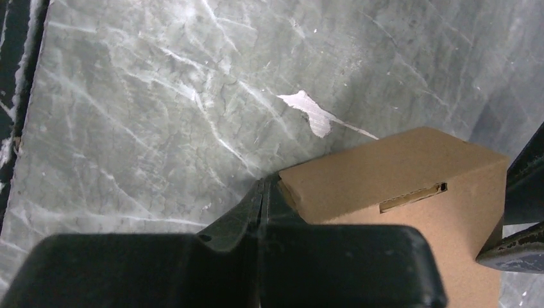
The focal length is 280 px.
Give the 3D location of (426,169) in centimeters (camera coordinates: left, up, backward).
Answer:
(-6.5, -0.7, -12.1)

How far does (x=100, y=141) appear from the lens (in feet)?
0.429

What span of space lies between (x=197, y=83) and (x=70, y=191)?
8.3 cm

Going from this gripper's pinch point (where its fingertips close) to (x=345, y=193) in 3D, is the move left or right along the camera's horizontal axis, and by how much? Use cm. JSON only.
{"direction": "right", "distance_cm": 3.5}

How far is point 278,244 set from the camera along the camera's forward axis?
0.032m

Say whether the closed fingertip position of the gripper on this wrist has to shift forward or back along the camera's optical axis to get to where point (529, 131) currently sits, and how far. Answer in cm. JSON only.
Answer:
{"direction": "forward", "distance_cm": 2.6}

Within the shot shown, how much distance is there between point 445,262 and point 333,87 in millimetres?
99

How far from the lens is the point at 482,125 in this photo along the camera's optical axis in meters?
0.168

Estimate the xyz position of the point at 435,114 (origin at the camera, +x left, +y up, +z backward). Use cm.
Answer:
(-9.1, 2.2, -15.9)

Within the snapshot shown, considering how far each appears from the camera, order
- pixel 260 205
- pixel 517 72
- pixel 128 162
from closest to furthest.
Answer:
1. pixel 260 205
2. pixel 128 162
3. pixel 517 72

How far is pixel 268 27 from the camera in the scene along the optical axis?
0.421ft

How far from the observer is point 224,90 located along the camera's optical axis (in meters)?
0.134

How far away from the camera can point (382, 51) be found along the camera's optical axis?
142 millimetres

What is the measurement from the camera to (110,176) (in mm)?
137

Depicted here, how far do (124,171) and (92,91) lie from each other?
40 millimetres

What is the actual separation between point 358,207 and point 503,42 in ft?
0.433

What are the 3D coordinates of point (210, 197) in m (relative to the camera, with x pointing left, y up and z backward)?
(0.036, -0.024, -0.150)

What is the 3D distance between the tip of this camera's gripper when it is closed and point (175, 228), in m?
0.055

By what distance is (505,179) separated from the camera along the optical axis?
118 millimetres

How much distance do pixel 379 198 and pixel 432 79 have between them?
8.3cm

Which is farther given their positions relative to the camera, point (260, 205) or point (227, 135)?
point (227, 135)

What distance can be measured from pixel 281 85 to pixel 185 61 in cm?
4.6

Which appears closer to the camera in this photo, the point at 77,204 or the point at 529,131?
the point at 77,204

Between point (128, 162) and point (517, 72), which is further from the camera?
point (517, 72)

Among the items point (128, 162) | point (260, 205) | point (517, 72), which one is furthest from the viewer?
point (517, 72)

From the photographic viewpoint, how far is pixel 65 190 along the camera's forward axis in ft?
0.443

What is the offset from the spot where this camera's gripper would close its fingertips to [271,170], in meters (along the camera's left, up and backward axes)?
(-0.002, 0.009, -0.002)
